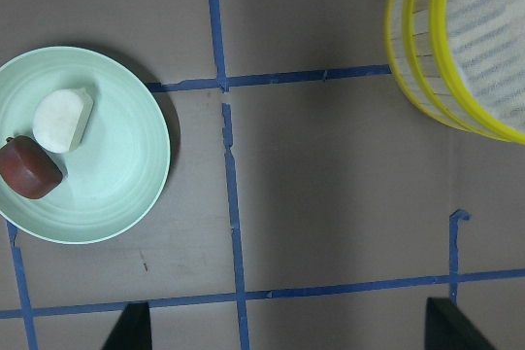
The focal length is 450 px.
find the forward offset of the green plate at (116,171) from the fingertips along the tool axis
31.8 centimeters.
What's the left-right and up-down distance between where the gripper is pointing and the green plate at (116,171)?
Left by 15.6 centimeters, up by 0.0 centimeters.
